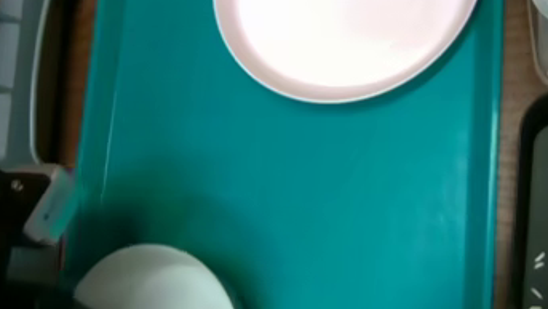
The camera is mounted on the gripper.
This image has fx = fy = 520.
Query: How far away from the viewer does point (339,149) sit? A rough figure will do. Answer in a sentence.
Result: From the viewpoint of this photo, point (339,149) is 344 mm away.
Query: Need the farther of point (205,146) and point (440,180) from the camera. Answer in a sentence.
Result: Comparing point (440,180) and point (205,146), the more distant object is point (205,146).
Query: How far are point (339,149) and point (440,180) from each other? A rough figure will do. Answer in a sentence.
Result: The straight-line distance between point (339,149) and point (440,180) is 69 mm.
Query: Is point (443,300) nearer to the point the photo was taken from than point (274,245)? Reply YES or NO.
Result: YES
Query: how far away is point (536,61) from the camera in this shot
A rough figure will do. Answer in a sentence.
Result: Point (536,61) appears at a camera distance of 301 mm.
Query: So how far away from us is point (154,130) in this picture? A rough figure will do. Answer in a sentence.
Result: Point (154,130) sits 405 mm from the camera.
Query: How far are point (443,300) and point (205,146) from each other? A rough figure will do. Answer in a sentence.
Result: The distance separating point (443,300) and point (205,146) is roughly 196 mm.
